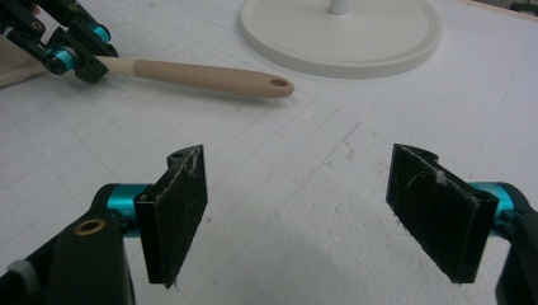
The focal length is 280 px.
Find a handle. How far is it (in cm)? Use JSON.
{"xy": [230, 80], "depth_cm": 20.6}
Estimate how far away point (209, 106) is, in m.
0.214
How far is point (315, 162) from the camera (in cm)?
17.8
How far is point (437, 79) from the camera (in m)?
0.233
